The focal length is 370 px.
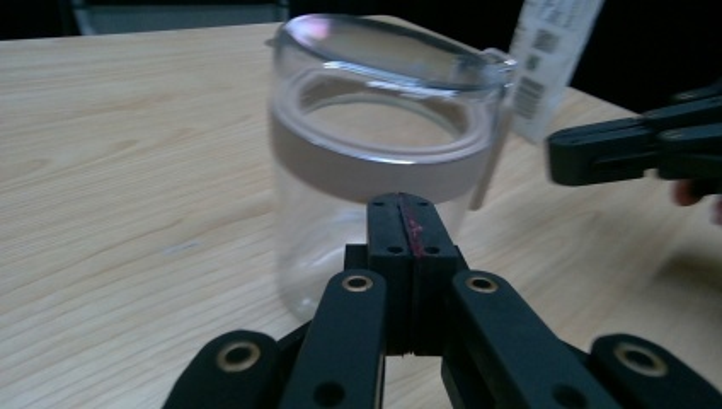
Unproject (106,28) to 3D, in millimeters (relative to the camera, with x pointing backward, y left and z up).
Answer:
(-1306, 909, 630)

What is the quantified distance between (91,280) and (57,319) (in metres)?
0.021

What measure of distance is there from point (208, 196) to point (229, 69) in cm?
20.3

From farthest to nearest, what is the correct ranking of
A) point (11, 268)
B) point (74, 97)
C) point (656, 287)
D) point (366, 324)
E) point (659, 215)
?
1. point (74, 97)
2. point (659, 215)
3. point (656, 287)
4. point (11, 268)
5. point (366, 324)

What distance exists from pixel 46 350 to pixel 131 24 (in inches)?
62.11

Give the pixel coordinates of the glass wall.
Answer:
[375, 162]

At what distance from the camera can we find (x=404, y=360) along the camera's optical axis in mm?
154

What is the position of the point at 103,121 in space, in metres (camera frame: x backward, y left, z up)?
(-0.266, 0.187, 0.060)

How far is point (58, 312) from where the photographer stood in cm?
15.3

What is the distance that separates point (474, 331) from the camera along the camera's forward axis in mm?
61

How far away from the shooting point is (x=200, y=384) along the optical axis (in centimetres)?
5.1

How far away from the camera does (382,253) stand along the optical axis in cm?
8.1

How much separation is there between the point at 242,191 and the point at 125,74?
20.5 centimetres

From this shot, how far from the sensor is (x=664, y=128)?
0.160 m

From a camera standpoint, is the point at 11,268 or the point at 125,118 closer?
the point at 11,268

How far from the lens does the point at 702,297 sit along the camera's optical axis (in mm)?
203

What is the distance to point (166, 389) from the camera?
0.442 feet

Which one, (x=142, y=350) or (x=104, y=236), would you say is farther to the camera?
(x=104, y=236)
